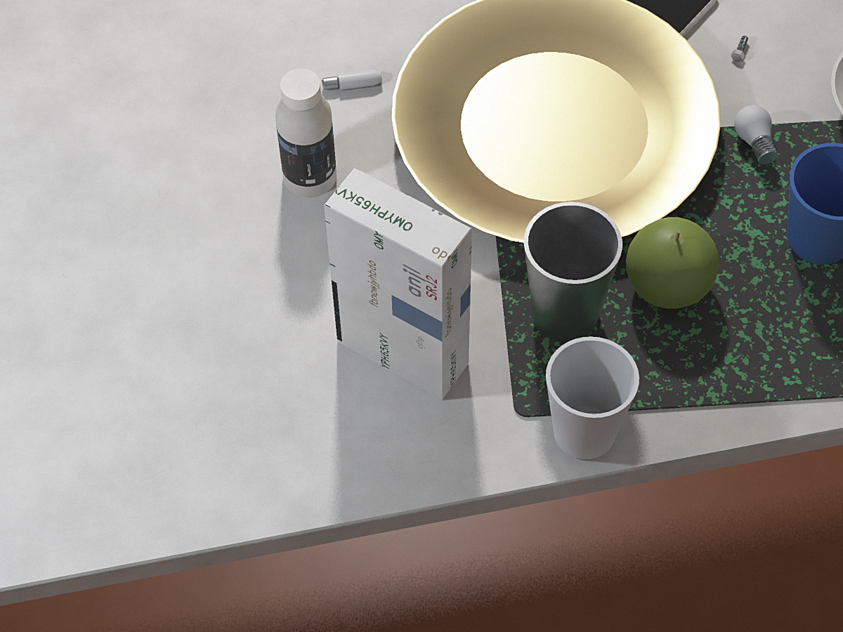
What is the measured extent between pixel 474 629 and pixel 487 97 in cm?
73.8

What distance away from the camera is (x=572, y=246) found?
4.446 feet

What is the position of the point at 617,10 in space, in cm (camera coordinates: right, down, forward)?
(16.5, -25.6, 151.9)

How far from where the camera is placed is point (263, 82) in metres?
1.512

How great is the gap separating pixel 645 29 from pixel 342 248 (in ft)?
1.307

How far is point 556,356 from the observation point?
1273mm

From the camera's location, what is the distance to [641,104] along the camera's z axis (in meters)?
1.487

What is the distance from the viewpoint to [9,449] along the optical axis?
1334 millimetres

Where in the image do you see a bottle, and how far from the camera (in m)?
(305, 135), 1.381 m

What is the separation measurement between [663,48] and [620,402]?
0.349 metres

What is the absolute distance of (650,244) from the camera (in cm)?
134.8

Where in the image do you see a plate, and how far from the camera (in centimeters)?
[555, 112], 148.4 centimeters

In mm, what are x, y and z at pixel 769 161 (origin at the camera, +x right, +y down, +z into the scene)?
(278, -123, 1449)

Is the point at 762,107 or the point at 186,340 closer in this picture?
the point at 186,340

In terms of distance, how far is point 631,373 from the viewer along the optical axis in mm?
1272

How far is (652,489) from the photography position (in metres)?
2.096

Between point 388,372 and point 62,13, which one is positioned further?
point 62,13

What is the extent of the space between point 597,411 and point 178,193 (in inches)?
15.10

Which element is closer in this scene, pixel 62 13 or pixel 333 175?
pixel 333 175
